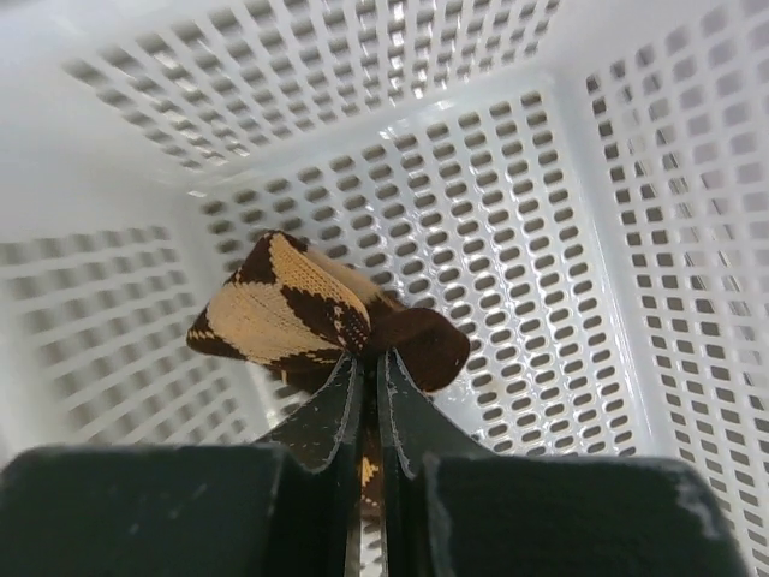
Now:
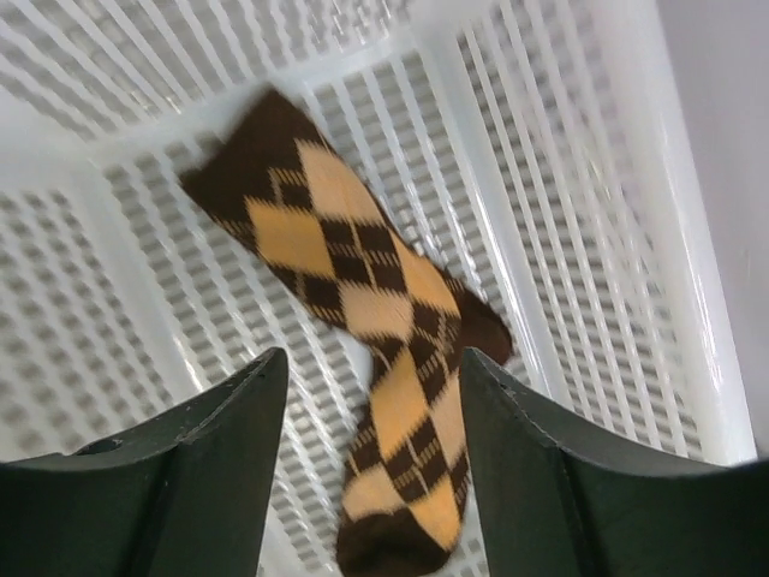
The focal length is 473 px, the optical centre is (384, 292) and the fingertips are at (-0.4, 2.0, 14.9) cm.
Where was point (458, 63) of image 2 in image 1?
[584, 103]
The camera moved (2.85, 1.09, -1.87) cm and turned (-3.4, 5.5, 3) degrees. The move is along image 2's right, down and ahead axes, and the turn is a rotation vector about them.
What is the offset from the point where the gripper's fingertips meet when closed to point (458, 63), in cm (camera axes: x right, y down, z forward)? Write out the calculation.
Same point in image 1: (584, 103)
Lens distortion: small
Corrected for the turn = (584, 103) rotated by (3.4, -5.5, -3) degrees = (526, 68)
Parallax in x = 526 - 458 = 68 px
Pixels from centre = 526 - 384 = 142 px
Depth = (focal length * move right - pixels from centre * move ahead) / parallax = (473 * 2.85 - 142 * (-1.87)) / 68 = (1348.05 - (-265.54)) / 68 = 1613.59 / 68 = 23.7 cm
Right of the camera ~ 3.8 cm
Down from the camera ~ -11.7 cm
From the fingertips = (right, down, depth) - fingertips = (3.8, -11.7, 23.7) - (-0.4, 2.0, 14.9) = (4.2, -13.7, 8.8) cm
Between the fingers? no
